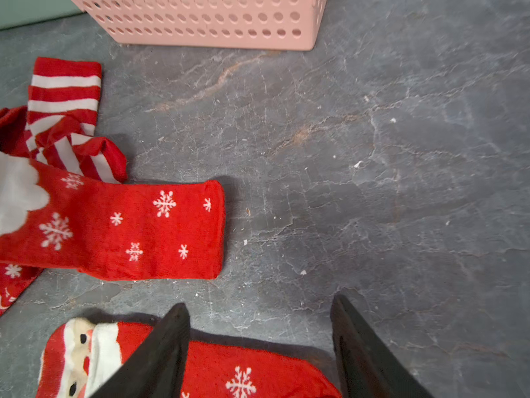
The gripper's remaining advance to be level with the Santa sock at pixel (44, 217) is 0.089 metres.
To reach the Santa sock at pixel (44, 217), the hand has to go left.
